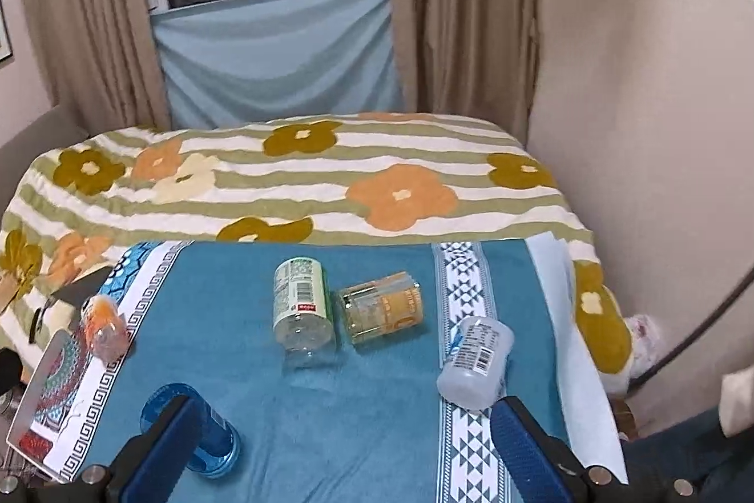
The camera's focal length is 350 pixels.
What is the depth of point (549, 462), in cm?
6.9
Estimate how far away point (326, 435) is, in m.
0.32
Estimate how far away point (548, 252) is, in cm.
42.8
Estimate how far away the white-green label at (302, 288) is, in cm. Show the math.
Physical span ≈ 5.3 cm
Edges: (274, 293), (323, 286)
Span in the image = sqrt((323 - 274)^2 + (293 - 286)^2) = 49 px
Distance from the camera = focal length * physical span / span in the image = 350 * 5.3 / 49 = 37.9 cm
